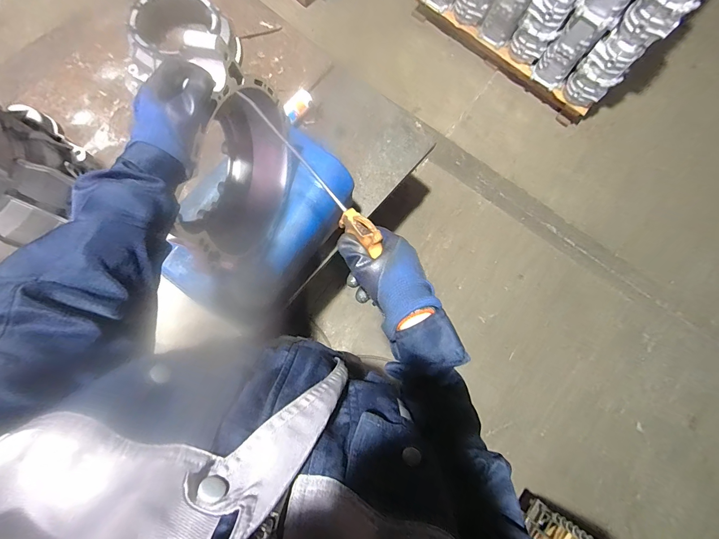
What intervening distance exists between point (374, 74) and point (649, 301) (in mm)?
1563

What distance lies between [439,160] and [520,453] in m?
1.216

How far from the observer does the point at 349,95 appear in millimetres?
1067

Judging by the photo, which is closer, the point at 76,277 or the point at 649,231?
the point at 76,277

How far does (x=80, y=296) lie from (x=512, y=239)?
147.7 cm

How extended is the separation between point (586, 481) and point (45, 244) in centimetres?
161.1

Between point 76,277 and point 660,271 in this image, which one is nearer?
point 76,277

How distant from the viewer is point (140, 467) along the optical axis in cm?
17.7

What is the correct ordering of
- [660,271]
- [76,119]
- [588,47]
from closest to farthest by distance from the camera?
[76,119], [588,47], [660,271]

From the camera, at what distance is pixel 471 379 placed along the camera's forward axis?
51.75 inches

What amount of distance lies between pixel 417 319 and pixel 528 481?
126.9 centimetres

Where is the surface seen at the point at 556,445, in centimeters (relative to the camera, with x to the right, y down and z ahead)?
(72.0, 64.6, 124.1)

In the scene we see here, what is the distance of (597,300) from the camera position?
1.401 m

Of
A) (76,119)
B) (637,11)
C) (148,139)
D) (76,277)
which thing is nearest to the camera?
(76,277)

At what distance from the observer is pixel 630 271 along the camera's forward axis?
145.7 centimetres

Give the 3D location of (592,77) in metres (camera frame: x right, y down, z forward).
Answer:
(0.951, -0.785, 1.384)

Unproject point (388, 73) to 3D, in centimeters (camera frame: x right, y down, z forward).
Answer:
(14.0, -95.4, 164.5)

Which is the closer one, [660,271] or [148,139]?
[148,139]

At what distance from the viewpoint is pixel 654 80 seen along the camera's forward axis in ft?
5.634

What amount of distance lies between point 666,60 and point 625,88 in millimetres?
186

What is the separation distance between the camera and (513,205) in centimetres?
148.6

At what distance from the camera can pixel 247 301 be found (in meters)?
0.719

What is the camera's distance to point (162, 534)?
6.15 inches
